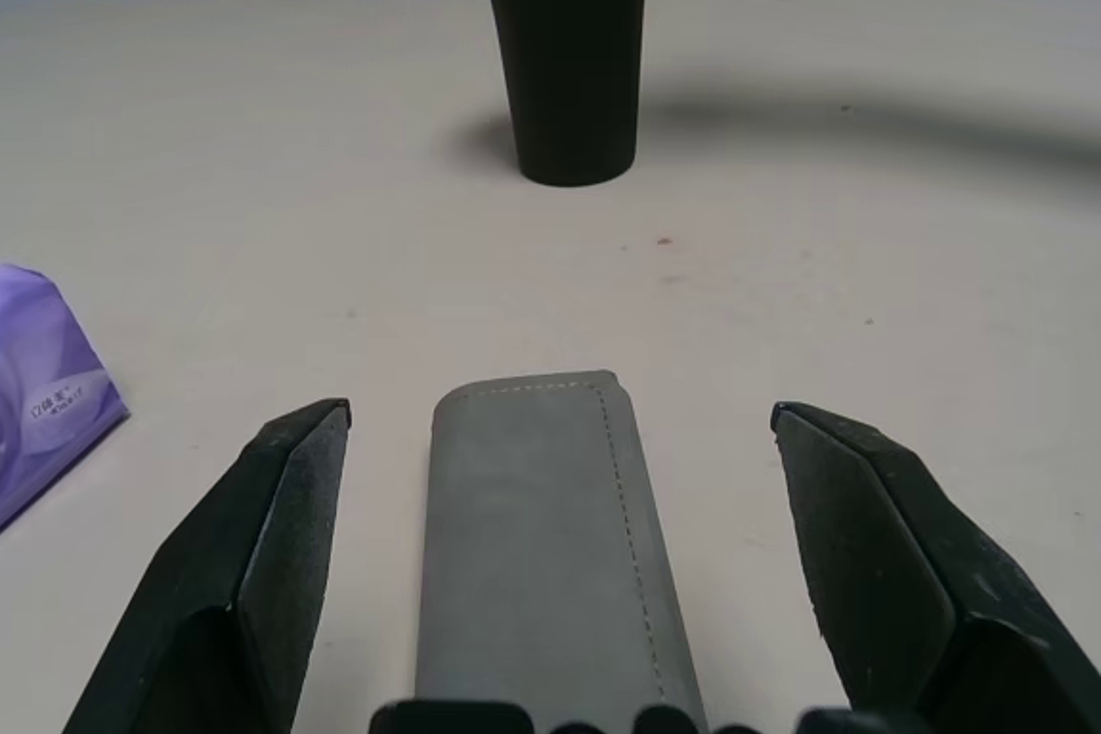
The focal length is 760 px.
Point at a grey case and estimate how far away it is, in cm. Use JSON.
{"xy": [551, 612], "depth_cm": 16.0}
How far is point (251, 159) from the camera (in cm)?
45.3
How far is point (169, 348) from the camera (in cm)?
30.4
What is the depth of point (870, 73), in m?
0.44
